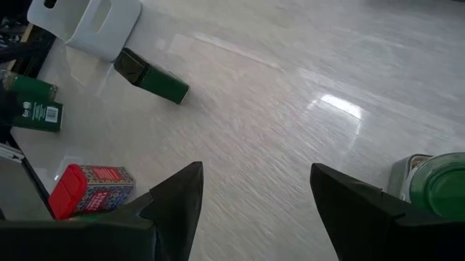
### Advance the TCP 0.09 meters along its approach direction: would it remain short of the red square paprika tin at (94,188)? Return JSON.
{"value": true}

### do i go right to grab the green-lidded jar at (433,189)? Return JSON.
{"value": true}

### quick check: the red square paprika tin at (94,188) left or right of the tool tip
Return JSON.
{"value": "left"}

